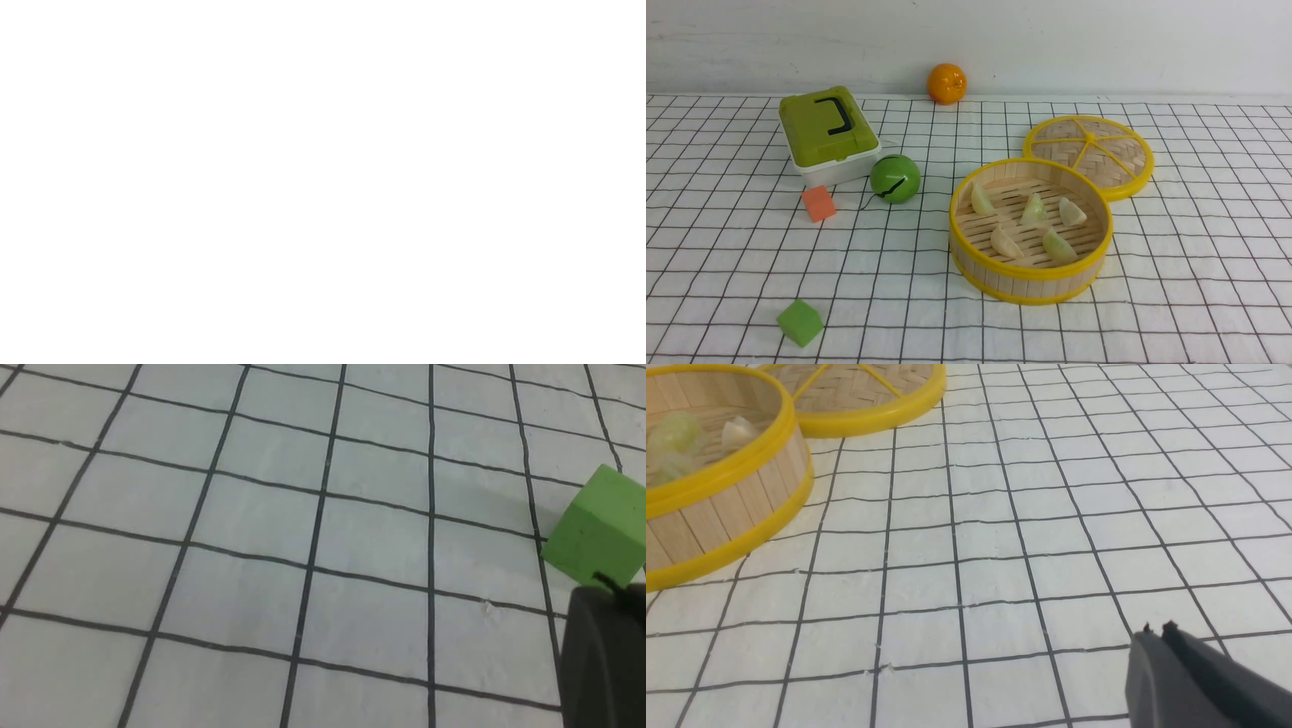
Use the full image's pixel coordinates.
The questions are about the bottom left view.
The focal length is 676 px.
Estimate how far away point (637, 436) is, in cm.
37.0
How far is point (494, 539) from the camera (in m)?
0.291
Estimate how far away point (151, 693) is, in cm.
21.2
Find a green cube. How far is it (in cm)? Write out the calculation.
Location: (607, 529)
Endpoints: (577, 581), (639, 483)
Apparent size = sqrt((639 - 577)^2 + (581 - 483)^2) = 116 px
Actual size: about 4.8 cm
Distance from the camera = focal length * actual size / apparent size = 676 * 4.8 / 116 = 28.0 cm
